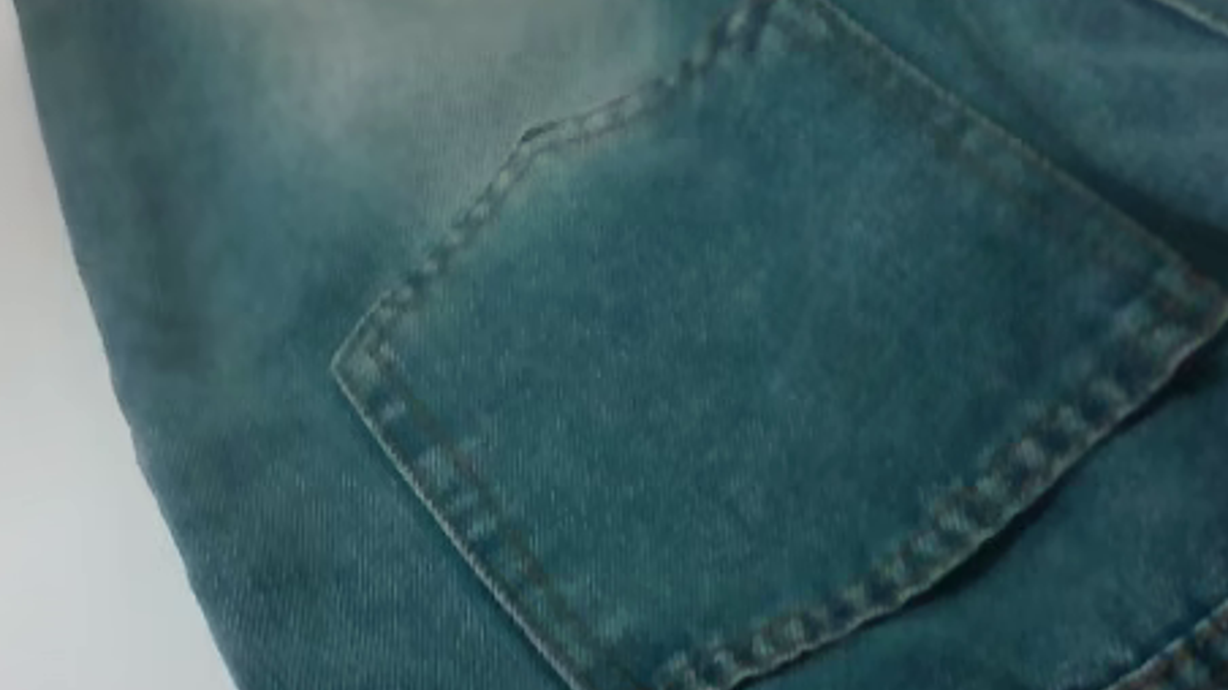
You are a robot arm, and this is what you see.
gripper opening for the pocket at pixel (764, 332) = 11.9 centimetres
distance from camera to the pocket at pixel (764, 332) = 29.2 centimetres
